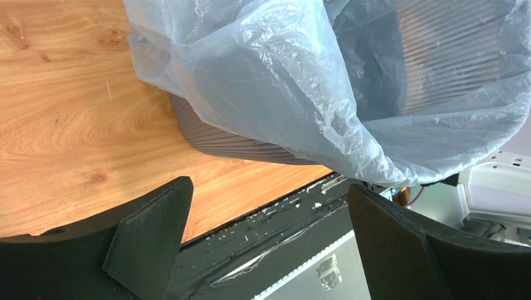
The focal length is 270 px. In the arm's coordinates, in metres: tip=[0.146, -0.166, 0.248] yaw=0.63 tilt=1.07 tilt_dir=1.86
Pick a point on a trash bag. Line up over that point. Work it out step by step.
Trash bag: at (379, 84)
Going straight down, the gripper lands at: (175, 181)
Offset right in the picture ≈ 0.179 m
Offset up in the picture ≈ 0.113 m
Picture right, in the arm's axes = (cos(yaw), sin(yaw)) = (cos(0.63), sin(0.63)) = (0.808, 0.589)
Picture up, in the arm's axes = (-sin(yaw), cos(yaw)) = (-0.589, 0.808)
Move = offset right * picture right + offset up * picture up = 0.179 * (0.808, 0.589) + 0.113 * (-0.589, 0.808) = (0.078, 0.197) m
New position = tip + move = (0.146, -0.166) + (0.078, 0.197) = (0.224, 0.031) m
Length of the move = sqrt(0.078^2 + 0.197^2) = 0.212 m
Lined up to begin with (within 0.02 m)? 0.212 >= 0.02, so no
